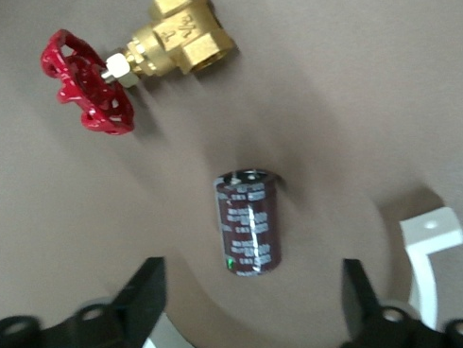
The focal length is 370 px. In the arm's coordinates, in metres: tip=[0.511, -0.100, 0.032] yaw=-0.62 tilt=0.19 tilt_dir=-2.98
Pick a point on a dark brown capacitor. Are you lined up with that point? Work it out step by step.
Dark brown capacitor: pixel (248, 223)
Going straight down, the gripper lands at: (258, 268)
Offset right in the image ≈ -0.004 m
Offset up in the image ≈ 0.023 m
Image right, in the arm's axes = (cos(yaw), sin(yaw)) = (cos(-0.62), sin(-0.62)) = (0.814, -0.581)
Image up, in the arm's axes = (-sin(yaw), cos(yaw)) = (0.581, 0.814)
Move = offset right × image right + offset up × image up = -0.004 × (0.814, -0.581) + 0.023 × (0.581, 0.814) = (0.010, 0.021) m
Target = tip + move = (0.511, -0.100) + (0.010, 0.021) = (0.521, -0.079) m
Length of the move = √(0.010² + 0.021²) = 0.023 m
Lined up (within 0.02 m)? 0.023 ≥ 0.02, so no
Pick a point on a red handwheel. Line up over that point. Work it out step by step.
Red handwheel: pixel (88, 84)
Going straight down, the gripper lands at: (258, 268)
Offset right in the image ≈ -0.069 m
Offset up in the image ≈ 0.090 m
Image right, in the arm's axes = (cos(yaw), sin(yaw)) = (cos(-0.62), sin(-0.62)) = (0.814, -0.581)
Image up, in the arm's axes = (-sin(yaw), cos(yaw)) = (0.581, 0.814)
Move = offset right × image right + offset up × image up = -0.069 × (0.814, -0.581) + 0.090 × (0.581, 0.814) = (-0.004, 0.113) m
Target = tip + move = (0.511, -0.100) + (-0.004, 0.113) = (0.507, 0.013) m
Length of the move = √((-0.004)² + 0.113²) = 0.113 m
Lined up already (within 0.02 m)? 0.113 ≥ 0.02, so no
